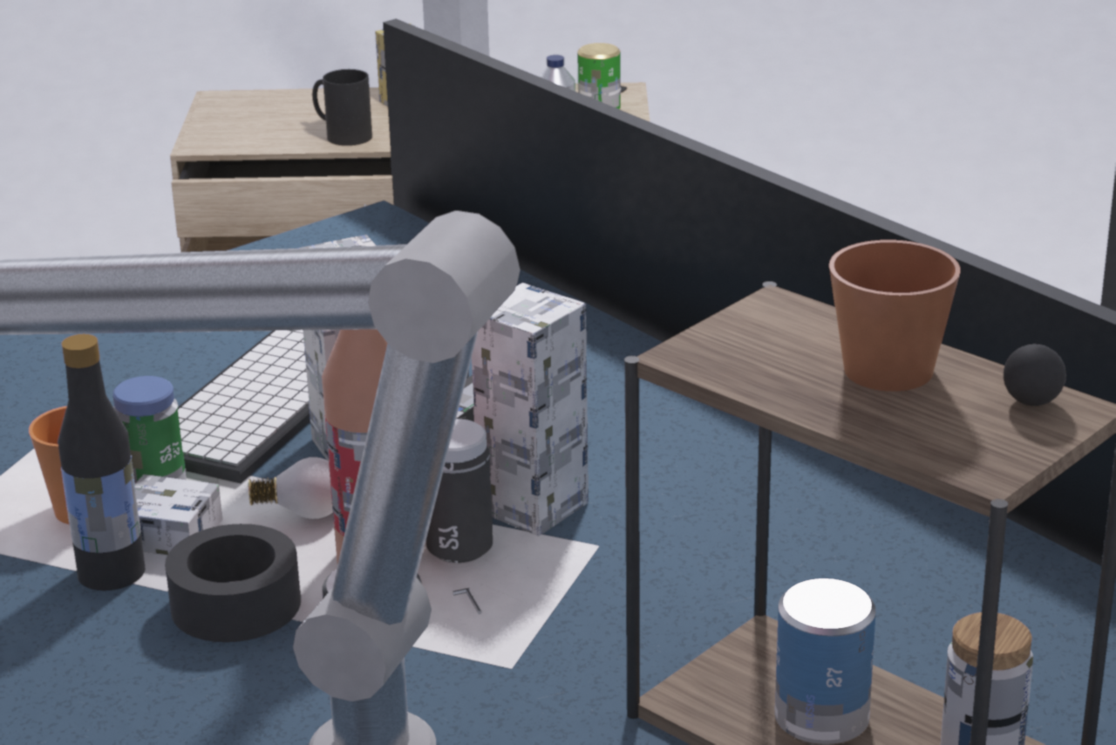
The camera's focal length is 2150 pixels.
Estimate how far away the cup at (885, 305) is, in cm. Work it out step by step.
True size ≈ 11.2 cm
Opposite edges: (865, 387), (901, 240)
Size in the image = √((901 - 865)² + (387 - 240)²) = 151 px
Distance = focal length · true size / size in the image = 2150 · 11.2 / 151 = 159.5 cm
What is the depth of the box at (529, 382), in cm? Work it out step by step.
True size ≈ 22.6 cm
Opposite edges: (528, 285), (531, 533)
Size in the image = √((531 - 528)² + (533 - 285)²) = 248 px
Distance = focal length · true size / size in the image = 2150 · 22.6 / 248 = 195.9 cm
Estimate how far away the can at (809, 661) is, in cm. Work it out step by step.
True size ≈ 7.3 cm
Opposite edges: (776, 660), (872, 663)
Size in the image = √((872 - 776)² + (663 - 660)²) = 96 px
Distance = focal length · true size / size in the image = 2150 · 7.3 / 96 = 163.5 cm
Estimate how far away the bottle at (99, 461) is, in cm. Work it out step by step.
True size ≈ 5.9 cm
Opposite edges: (61, 467), (131, 457)
Size in the image = √((131 - 61)² + (467 - 457)²) = 71 px
Distance = focal length · true size / size in the image = 2150 · 5.9 / 71 = 178.7 cm
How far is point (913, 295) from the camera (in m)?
1.473
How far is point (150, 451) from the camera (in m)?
1.998
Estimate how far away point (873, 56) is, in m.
5.606
